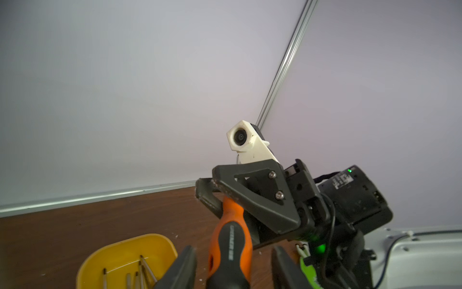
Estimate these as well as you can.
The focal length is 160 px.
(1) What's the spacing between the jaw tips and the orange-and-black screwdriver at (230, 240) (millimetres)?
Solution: 14mm
